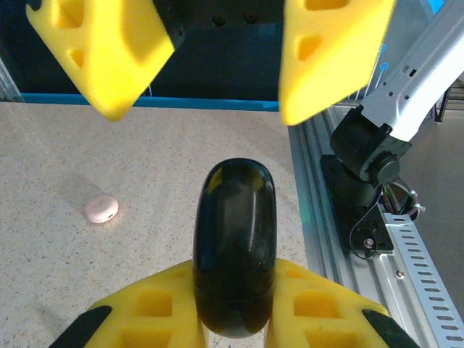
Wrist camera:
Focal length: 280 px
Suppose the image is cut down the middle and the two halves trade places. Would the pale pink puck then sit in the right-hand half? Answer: yes
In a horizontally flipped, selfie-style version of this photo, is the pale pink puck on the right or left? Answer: right
